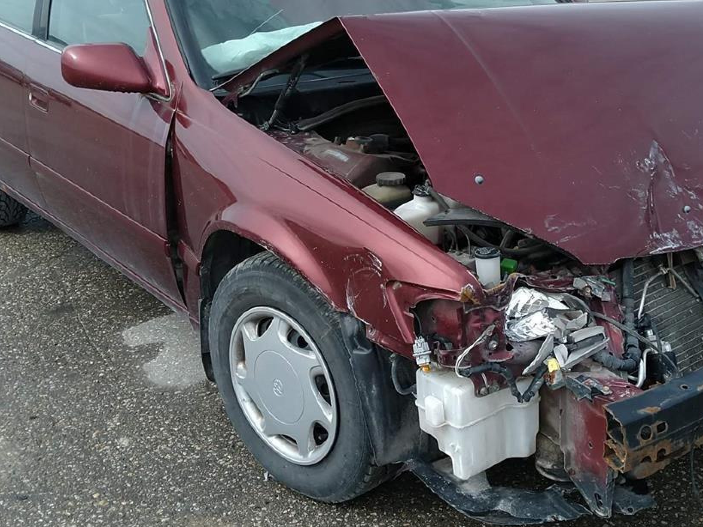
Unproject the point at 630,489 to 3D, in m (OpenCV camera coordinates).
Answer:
(0.68, 0.55, 2.37)

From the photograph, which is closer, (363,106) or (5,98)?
(363,106)

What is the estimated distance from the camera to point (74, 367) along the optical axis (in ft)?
12.2

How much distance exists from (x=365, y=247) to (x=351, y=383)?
36cm

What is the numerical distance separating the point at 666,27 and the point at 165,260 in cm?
176

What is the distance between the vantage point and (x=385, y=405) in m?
2.45

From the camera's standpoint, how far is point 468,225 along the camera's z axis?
2.52 meters

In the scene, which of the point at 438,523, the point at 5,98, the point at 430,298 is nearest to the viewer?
the point at 430,298

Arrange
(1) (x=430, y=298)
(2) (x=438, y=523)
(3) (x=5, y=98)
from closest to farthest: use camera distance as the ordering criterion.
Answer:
(1) (x=430, y=298) < (2) (x=438, y=523) < (3) (x=5, y=98)

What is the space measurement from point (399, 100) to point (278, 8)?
0.97 metres

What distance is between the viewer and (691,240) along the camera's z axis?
7.99 ft

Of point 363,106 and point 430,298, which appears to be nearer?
point 430,298

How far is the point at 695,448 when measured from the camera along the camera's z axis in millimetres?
2392

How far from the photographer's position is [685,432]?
221 centimetres

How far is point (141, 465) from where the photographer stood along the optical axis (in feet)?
10.1

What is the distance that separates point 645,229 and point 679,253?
10.0 inches

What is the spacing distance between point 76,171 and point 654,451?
2382mm

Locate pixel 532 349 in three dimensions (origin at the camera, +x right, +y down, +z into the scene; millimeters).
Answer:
(412, 196, 2215)

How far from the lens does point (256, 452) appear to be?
2942mm

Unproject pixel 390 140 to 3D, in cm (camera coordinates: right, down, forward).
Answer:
(12, -37, 288)

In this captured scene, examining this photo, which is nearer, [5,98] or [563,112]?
[563,112]

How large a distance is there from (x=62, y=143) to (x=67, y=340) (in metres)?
0.78

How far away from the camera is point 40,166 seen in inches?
157
